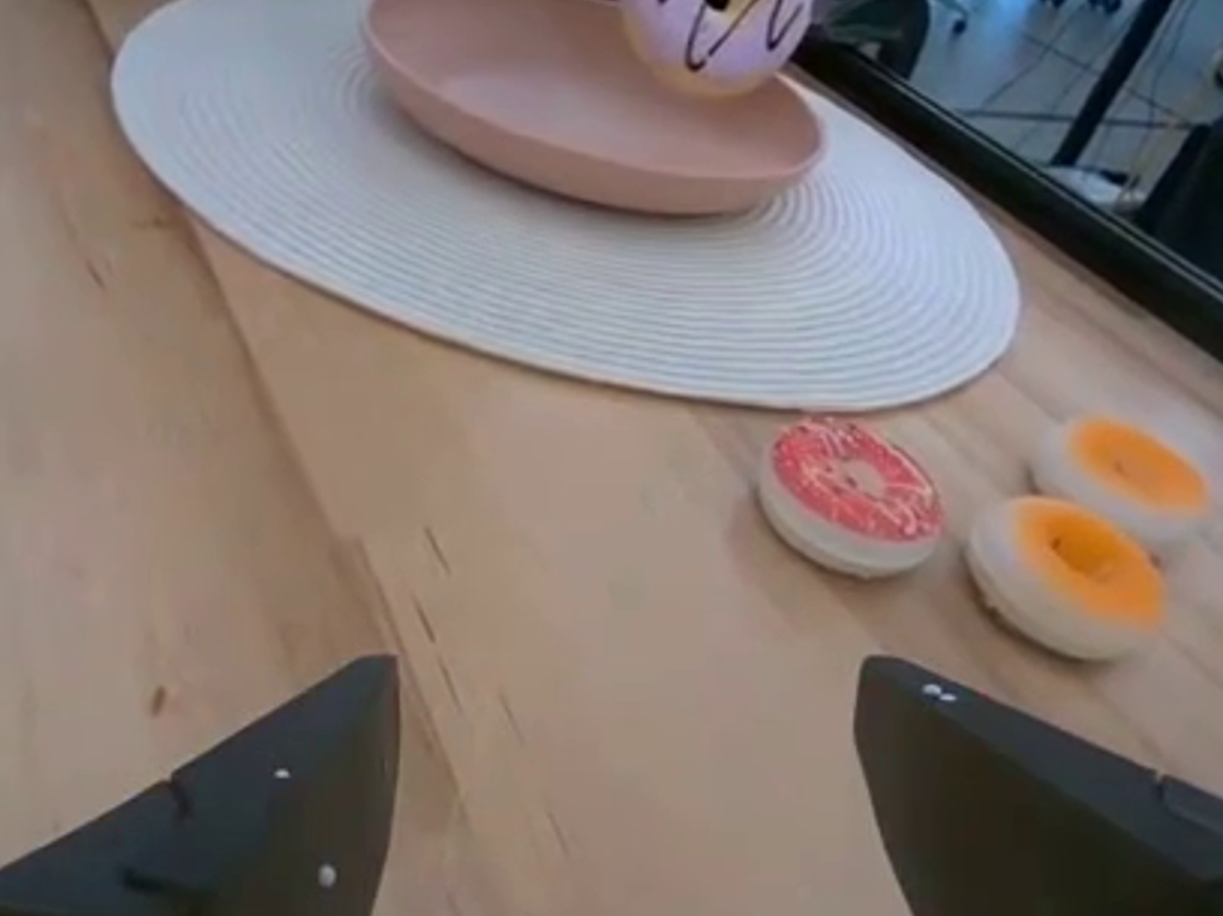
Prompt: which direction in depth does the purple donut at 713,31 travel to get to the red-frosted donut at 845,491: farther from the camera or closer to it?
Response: closer

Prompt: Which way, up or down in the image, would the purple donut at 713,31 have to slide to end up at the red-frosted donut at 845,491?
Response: down

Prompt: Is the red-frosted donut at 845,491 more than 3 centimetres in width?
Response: yes

